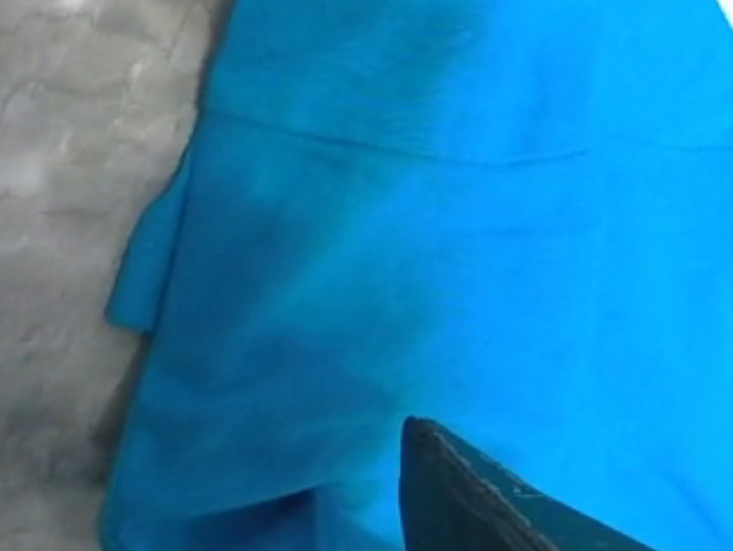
Range to the surface at (x=493, y=253)? No need to be exact. Tell me briefly.
About 0.17 meters.

Which one is farther, camera-wise: the surface at (x=715, y=483) or the surface at (x=357, y=538)? Tell me briefly.
I'd go with the surface at (x=715, y=483).

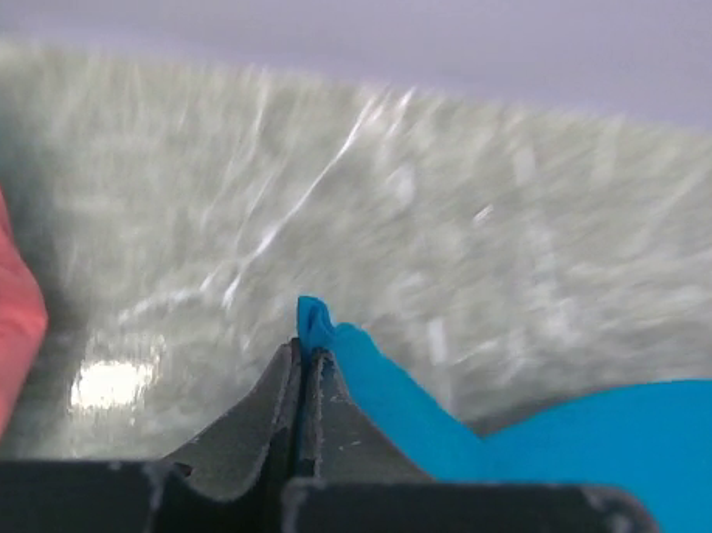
Range to the surface at (x=390, y=532)? No need to be exact. Tell me briefly.
About 0.03 meters.

Which one is farther, camera-wise: the surface at (x=604, y=372) or the surface at (x=78, y=68)? Tell me briefly.
I'd go with the surface at (x=604, y=372).

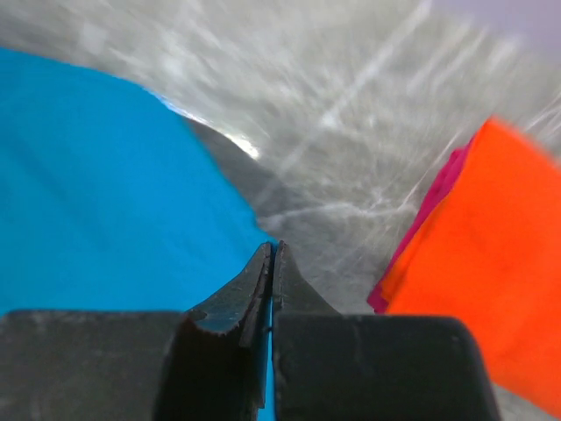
Range to the surface at (x=132, y=165)? No need to be exact. Tell me briefly.
About 0.34 meters.

Which one is farther, camera-wise: the surface at (x=201, y=273) or the surface at (x=375, y=374)? Tell me briefly.
I'd go with the surface at (x=201, y=273).

